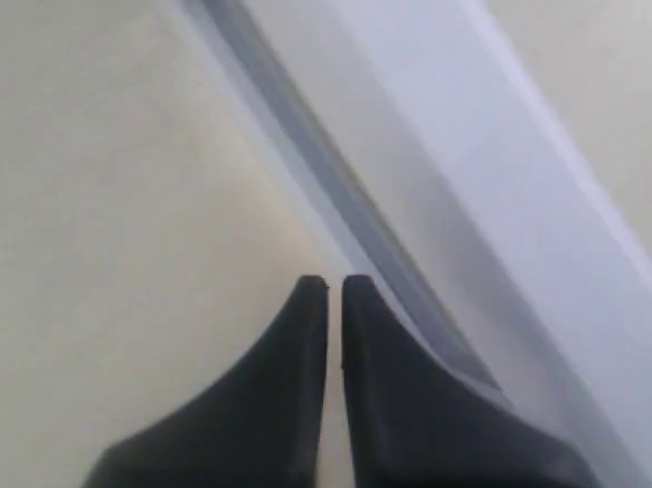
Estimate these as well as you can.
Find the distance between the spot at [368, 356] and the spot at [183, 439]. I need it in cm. 3.3 centimetres.
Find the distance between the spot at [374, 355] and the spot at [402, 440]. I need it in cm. 2.6 centimetres.
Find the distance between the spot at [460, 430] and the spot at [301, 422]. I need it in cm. 2.2 centimetres.
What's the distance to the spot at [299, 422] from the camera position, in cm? 7.2 centimetres.
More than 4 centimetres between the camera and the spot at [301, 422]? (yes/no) Yes.
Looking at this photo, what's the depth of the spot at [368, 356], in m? 0.088 metres.
